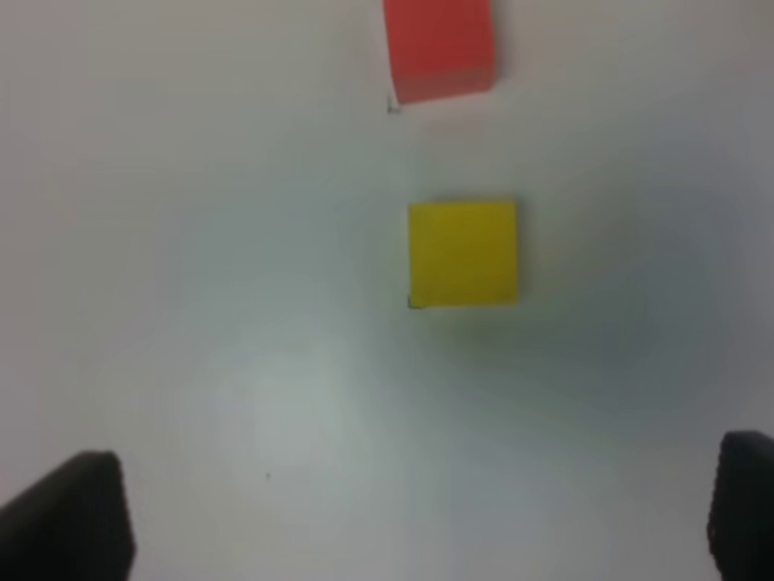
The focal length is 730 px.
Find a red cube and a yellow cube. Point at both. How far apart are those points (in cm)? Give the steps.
Red cube: at (439, 50), depth: about 27.6 cm
Yellow cube: at (465, 253), depth: about 27.3 cm
Difference across the image: about 7.7 cm
Depth difference = 27.6 - 27.3 = 0.3 cm
Total distance = sqrt(difference across the image^2 + depth difference^2) = sqrt(7.7^2 + 0.3^2) = 7.7 cm
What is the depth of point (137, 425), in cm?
31.7
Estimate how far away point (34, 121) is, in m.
0.327
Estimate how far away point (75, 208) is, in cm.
32.3
